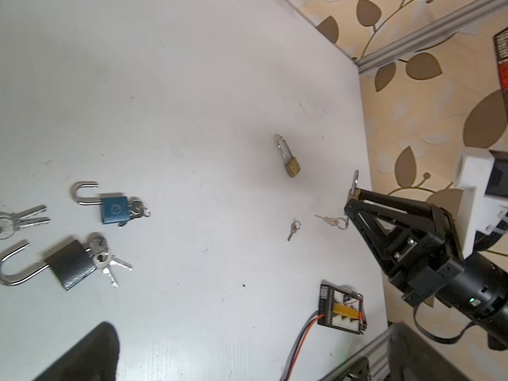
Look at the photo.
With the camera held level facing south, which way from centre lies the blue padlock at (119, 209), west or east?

east

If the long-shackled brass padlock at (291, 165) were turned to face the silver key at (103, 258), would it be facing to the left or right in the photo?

left

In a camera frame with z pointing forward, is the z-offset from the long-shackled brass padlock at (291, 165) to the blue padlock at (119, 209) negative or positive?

negative

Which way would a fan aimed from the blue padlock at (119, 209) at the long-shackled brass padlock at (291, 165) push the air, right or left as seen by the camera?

right

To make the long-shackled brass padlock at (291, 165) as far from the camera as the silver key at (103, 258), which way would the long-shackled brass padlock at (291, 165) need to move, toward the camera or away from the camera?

toward the camera

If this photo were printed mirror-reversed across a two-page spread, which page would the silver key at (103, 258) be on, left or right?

right

